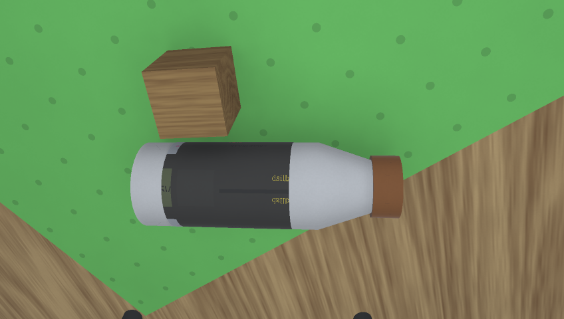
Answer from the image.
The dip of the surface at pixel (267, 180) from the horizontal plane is 40°.
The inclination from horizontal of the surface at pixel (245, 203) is 10°.
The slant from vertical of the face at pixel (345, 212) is 67°.
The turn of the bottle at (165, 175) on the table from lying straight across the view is 3°.
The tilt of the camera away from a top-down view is 31°.
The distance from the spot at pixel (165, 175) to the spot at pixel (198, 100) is 4.0 cm.
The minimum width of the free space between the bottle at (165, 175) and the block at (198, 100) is 1.0 cm.
